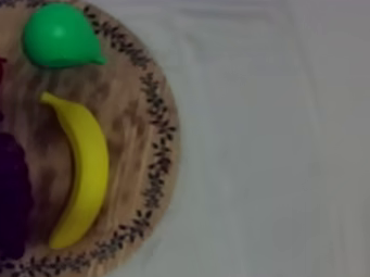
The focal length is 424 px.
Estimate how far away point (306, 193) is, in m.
0.528
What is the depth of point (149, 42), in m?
0.444
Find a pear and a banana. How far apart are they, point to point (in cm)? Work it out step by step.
Pear: pixel (57, 38), depth: about 35.5 cm
Banana: pixel (79, 180), depth: about 37.7 cm
Gap in the image plane: about 13.0 cm
Depth gap = 37.7 - 35.5 = 2.2 cm
Straight-line distance = sqrt(gap in the image plane^2 + depth gap^2) = sqrt(13.0^2 + 2.2^2) = 13.2 cm
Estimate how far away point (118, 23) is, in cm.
42.1
